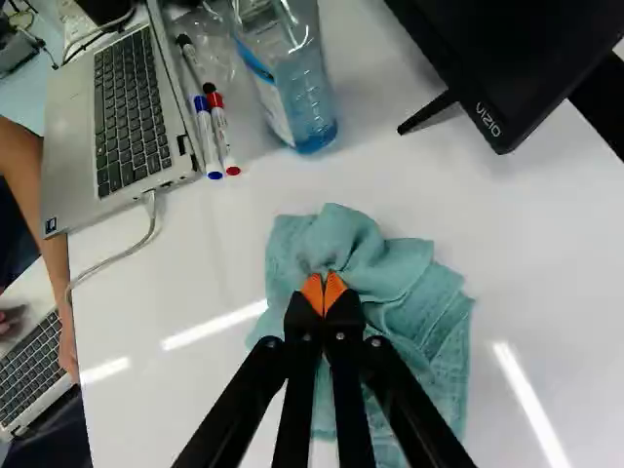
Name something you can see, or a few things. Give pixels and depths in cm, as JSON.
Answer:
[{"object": "laptop", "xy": [128, 117], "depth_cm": 30.2}, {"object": "teal-green towel", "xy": [409, 293], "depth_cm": 18.8}, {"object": "monitor", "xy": [507, 58], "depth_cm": 15.1}]

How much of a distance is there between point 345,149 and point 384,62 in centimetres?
12.8

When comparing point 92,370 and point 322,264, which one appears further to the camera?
point 92,370

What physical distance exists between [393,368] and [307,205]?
178 millimetres

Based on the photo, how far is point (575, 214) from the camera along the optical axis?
205 millimetres

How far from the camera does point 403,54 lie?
281 millimetres

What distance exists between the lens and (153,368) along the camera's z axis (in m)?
0.23

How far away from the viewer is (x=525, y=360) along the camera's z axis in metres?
0.18

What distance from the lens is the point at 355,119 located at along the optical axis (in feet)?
0.88

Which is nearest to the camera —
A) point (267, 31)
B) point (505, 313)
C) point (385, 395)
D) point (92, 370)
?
point (385, 395)

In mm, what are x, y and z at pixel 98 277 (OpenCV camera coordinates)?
(-257, 40, 264)

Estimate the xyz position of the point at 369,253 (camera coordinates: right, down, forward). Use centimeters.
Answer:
(3.7, 0.9, 18.2)

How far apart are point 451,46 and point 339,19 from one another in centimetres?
20.0

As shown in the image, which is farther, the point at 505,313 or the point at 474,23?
the point at 505,313

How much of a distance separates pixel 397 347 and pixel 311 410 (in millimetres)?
102

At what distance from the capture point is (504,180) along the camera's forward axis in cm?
22.4

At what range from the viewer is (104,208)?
27.3cm

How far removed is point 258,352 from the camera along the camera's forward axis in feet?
0.39
